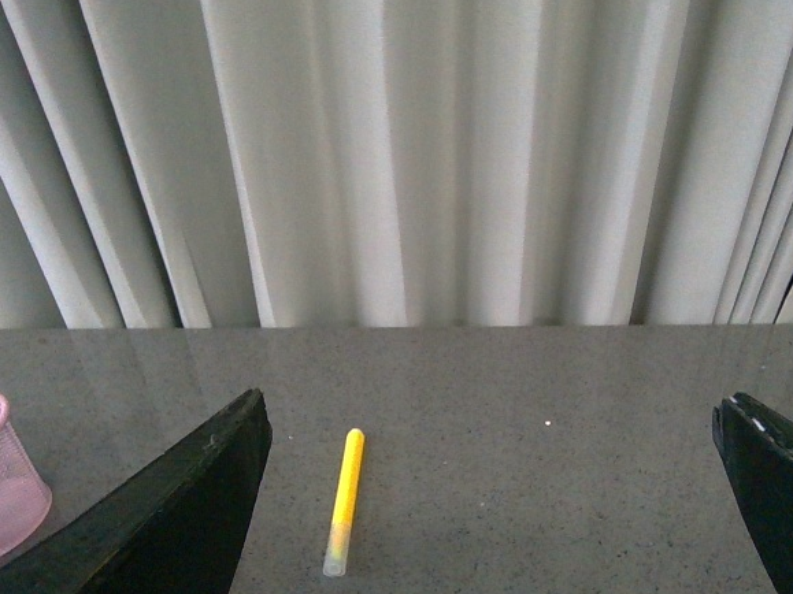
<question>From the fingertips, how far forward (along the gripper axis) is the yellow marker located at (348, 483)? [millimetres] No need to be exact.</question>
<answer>229 mm</answer>
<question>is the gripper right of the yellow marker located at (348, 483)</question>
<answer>yes</answer>
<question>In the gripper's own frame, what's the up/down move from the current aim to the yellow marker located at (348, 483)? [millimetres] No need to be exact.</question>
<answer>294 mm down</answer>
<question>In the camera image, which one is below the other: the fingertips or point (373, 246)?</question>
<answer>the fingertips</answer>
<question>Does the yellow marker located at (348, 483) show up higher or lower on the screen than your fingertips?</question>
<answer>lower</answer>
